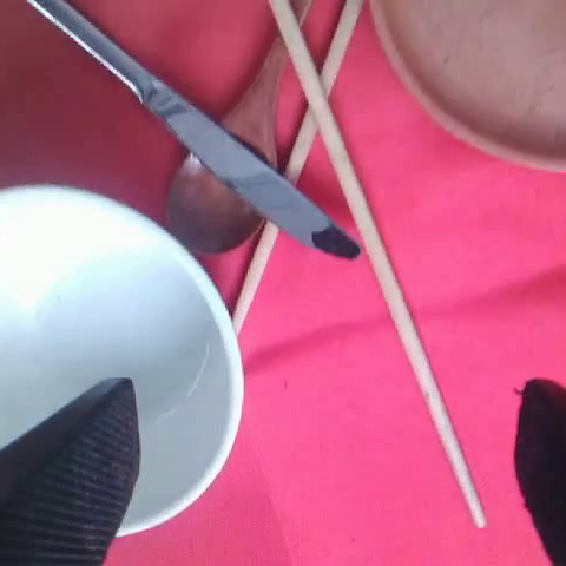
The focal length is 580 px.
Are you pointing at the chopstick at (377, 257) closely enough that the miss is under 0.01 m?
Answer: No
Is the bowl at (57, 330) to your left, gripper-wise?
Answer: Yes
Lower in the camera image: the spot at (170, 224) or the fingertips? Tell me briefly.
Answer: In the camera image, the fingertips appear lower than the spot at (170, 224).
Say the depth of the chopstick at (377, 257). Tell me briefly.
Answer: About 0.229 m from the camera.
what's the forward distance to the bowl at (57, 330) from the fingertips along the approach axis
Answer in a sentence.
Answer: It's 0.118 m.
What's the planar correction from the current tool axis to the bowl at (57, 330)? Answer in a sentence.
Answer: It's 0.110 m to the left and 0.041 m down in the gripper's frame.
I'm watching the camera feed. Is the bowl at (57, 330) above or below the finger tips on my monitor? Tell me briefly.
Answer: The bowl at (57, 330) appears above the finger tips in the photo.
